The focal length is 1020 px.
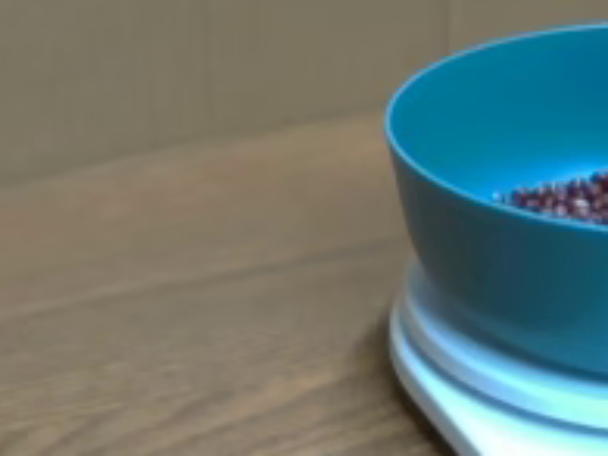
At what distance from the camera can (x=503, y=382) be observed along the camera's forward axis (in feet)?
1.134

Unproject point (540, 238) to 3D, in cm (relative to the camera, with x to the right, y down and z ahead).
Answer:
(6.2, 0.4, 30.6)

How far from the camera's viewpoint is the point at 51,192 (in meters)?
0.582

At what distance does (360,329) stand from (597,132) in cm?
11.8

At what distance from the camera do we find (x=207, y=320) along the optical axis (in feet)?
1.481

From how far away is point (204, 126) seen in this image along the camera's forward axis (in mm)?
632

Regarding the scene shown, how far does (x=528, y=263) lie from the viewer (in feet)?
1.029

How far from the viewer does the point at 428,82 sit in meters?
0.399

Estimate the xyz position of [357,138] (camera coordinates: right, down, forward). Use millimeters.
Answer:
(26, -51, 621)

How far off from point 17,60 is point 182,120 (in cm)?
10.8

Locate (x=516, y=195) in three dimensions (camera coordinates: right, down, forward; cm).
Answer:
(7.8, -1.2, 42.8)

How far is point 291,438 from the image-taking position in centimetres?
37.8

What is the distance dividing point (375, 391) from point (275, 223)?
0.150 m

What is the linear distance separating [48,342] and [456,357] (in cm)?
17.9

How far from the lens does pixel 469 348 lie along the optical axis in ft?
1.165

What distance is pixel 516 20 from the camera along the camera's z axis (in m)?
0.675
